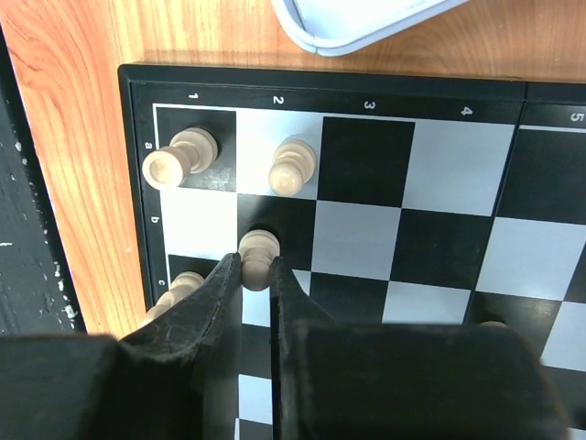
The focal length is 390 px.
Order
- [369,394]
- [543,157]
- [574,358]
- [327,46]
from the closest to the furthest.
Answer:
[369,394], [327,46], [543,157], [574,358]

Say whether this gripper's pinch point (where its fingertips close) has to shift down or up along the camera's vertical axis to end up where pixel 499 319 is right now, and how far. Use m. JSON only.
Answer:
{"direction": "down", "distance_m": 0.023}

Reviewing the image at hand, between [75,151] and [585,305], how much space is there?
22.2cm

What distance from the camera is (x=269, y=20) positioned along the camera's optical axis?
5.65 inches

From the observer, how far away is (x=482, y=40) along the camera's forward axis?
13.8 centimetres

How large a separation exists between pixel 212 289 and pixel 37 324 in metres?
0.181

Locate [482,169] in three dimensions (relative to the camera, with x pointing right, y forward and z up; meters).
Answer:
(0.066, 0.139, 0.018)

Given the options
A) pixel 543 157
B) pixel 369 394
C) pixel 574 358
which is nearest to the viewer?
pixel 369 394

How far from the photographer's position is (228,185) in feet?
0.506

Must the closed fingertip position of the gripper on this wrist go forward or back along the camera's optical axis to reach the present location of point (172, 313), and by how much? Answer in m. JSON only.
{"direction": "back", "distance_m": 0.060}

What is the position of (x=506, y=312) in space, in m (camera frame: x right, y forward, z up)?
(0.084, 0.159, -0.036)

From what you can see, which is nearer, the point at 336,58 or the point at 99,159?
the point at 336,58

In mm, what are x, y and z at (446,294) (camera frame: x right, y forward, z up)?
(61, 160, -30)

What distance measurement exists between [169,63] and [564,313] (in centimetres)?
18.3

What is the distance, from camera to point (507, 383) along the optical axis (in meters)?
0.031

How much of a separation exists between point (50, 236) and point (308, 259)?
139 mm

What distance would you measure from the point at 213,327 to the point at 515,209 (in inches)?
4.58

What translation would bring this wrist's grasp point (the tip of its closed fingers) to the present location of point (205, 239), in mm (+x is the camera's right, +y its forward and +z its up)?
(-23, 16, 9)

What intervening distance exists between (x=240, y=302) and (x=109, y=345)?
0.101 meters

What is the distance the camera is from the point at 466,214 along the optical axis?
0.479 feet

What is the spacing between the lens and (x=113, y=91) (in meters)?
0.162

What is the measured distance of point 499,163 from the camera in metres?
0.137

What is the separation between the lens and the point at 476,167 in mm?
139

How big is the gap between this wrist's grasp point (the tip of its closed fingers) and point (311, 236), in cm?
2.5

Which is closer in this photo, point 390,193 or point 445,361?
point 445,361

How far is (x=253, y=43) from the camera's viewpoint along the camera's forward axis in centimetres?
14.7

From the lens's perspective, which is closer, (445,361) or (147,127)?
(445,361)
